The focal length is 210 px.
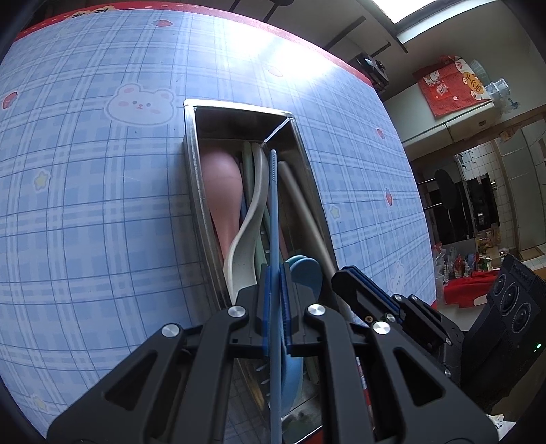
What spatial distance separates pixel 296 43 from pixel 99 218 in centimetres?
43.3

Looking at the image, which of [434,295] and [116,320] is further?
[434,295]

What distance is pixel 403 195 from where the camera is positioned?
1.208 feet

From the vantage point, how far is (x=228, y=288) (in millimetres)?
109

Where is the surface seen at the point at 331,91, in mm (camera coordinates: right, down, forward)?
(104, -227, 313)

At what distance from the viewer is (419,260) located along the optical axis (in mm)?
355

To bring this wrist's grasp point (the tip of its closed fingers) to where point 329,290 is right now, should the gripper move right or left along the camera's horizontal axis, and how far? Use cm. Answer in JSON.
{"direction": "right", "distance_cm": 4.4}

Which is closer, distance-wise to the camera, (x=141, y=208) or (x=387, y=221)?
(x=141, y=208)

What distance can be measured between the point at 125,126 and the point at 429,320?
0.28 m

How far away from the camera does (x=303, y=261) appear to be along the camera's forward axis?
0.472ft

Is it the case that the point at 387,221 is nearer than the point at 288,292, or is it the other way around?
the point at 288,292

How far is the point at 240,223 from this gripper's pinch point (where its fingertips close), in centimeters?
4.7

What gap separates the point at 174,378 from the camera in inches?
1.91

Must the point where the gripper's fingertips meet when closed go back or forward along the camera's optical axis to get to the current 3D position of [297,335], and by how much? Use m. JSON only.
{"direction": "back", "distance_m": 0.061}

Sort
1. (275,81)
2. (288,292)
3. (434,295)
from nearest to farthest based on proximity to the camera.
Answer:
(288,292)
(275,81)
(434,295)

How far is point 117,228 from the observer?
0.11 metres

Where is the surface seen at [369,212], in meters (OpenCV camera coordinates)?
(0.134, -0.009, 0.272)

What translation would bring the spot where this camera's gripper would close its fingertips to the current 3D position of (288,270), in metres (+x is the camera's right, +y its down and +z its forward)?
(0.009, -0.007, -0.018)

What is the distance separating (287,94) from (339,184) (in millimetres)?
135

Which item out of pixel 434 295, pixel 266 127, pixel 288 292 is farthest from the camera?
pixel 434 295

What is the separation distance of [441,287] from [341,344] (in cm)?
239.5

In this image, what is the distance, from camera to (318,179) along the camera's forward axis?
22.8 centimetres

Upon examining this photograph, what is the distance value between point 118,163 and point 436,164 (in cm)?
294.1

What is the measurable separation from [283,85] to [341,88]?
0.17 meters

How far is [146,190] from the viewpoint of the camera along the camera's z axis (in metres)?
0.13

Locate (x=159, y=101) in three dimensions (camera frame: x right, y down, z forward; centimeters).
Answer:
(-10.1, -10.4, 14.6)

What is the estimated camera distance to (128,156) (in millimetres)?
125
